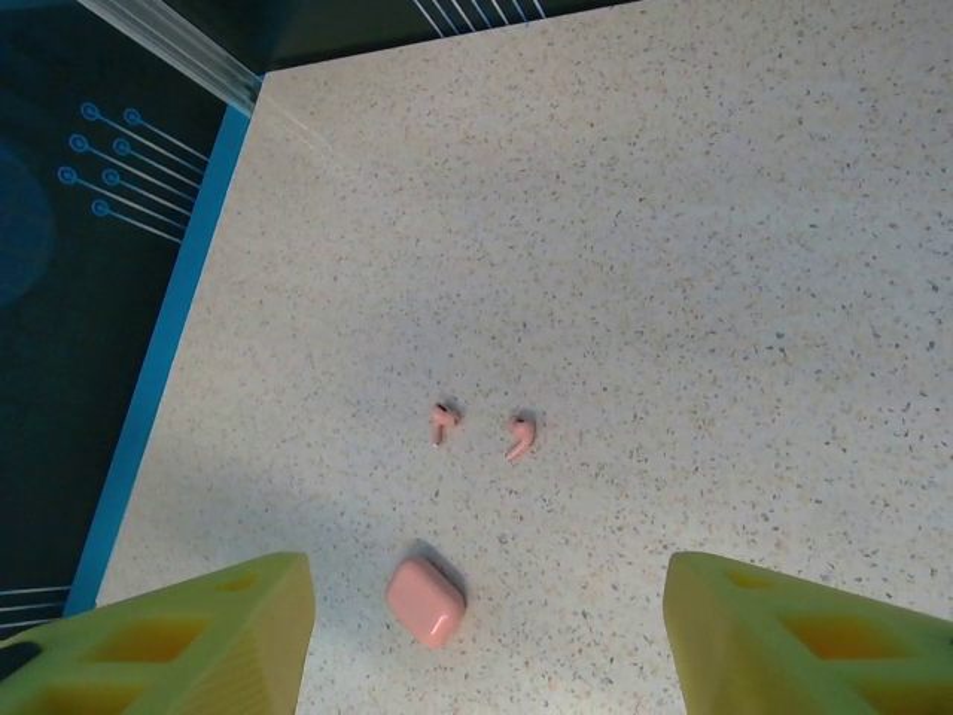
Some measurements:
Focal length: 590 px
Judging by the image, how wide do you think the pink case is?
2.3 inches

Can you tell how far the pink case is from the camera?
15.7 inches

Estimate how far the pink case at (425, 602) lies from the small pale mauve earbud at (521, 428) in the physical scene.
5.4 inches

